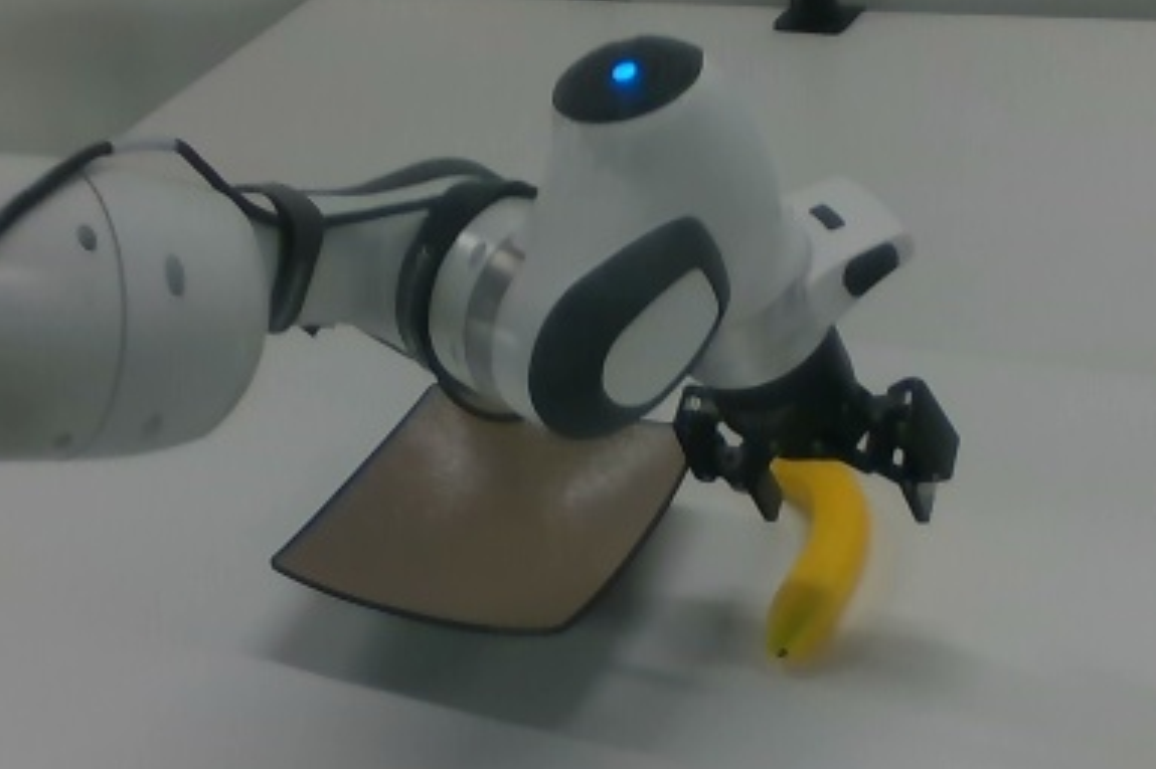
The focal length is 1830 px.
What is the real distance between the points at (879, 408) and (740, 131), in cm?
20.5
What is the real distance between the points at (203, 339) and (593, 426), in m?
0.226
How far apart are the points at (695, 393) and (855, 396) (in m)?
0.097
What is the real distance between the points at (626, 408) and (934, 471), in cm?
23.8
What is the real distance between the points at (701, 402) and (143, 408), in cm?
43.2
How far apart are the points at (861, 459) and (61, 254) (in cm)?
49.8
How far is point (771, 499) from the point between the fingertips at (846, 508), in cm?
4.4
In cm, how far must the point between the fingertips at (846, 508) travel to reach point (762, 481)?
5.1
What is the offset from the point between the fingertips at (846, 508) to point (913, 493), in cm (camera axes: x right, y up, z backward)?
2.9, 1.1, 5.0
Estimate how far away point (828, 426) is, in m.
0.974
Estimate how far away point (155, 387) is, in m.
0.637
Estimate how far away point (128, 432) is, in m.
0.646
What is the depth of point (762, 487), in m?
1.056
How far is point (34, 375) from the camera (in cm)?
61.0
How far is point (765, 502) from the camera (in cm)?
105.9
